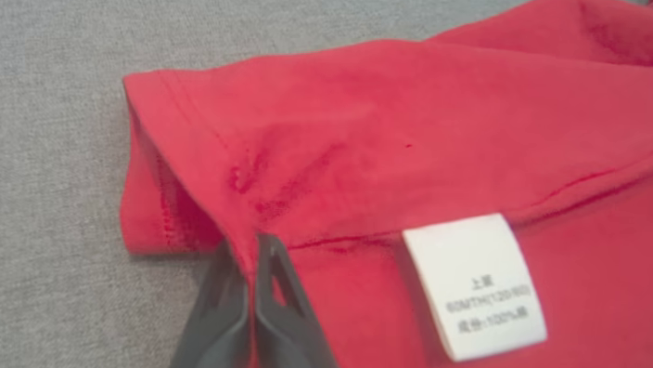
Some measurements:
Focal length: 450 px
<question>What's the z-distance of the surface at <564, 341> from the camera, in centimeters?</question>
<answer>~12.5 cm</answer>
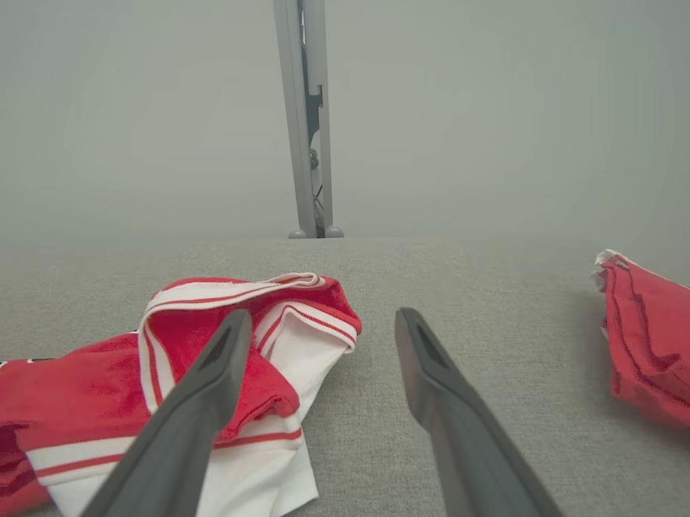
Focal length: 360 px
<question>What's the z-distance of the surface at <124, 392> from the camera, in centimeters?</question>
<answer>~18.1 cm</answer>
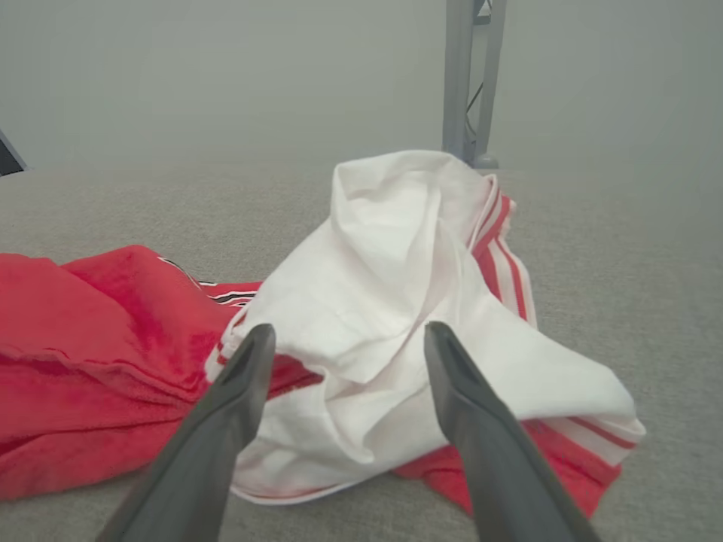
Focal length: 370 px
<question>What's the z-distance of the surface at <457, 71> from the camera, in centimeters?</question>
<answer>~55.2 cm</answer>
